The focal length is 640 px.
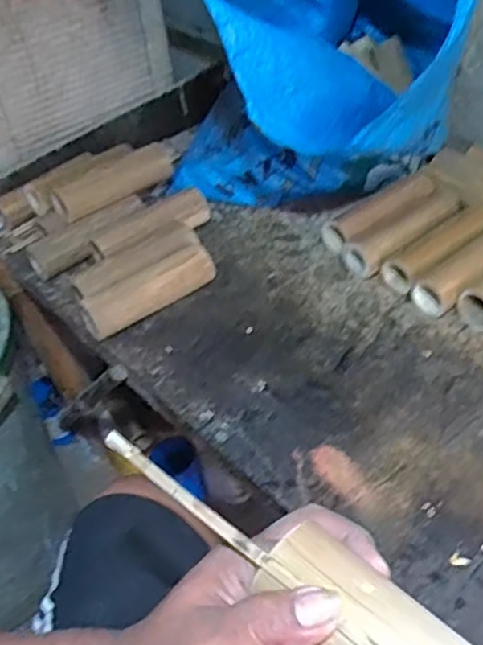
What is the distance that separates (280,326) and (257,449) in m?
0.19

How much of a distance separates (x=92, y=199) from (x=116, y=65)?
302 millimetres

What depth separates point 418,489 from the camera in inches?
24.79

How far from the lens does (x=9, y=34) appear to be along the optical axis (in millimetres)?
963

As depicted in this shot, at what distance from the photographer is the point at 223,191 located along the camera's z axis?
1.03 m

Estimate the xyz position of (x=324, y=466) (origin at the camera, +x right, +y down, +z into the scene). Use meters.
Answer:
(0.086, 0.150, 0.660)

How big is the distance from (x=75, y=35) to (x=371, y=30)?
0.48 metres

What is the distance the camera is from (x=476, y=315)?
78.9 cm

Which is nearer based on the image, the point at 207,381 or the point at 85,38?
the point at 207,381

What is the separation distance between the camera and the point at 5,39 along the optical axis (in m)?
0.96

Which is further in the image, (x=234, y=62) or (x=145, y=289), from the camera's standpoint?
(x=145, y=289)

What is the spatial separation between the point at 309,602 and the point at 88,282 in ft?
2.15

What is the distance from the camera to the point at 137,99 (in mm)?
1159

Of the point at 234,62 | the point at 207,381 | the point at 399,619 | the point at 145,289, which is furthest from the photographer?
the point at 145,289

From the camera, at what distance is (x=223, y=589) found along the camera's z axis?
297mm

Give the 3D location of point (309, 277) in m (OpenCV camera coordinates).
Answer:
(0.096, -0.062, 0.894)

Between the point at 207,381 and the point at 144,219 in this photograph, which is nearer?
the point at 207,381

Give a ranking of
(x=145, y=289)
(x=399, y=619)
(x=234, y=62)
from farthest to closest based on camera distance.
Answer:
1. (x=145, y=289)
2. (x=234, y=62)
3. (x=399, y=619)

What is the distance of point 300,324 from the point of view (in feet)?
2.69

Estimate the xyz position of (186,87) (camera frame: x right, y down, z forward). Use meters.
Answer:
(-0.102, -0.435, 1.201)

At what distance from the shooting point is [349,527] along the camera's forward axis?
0.33m

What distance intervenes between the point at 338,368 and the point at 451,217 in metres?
0.29

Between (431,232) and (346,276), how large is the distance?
0.417ft
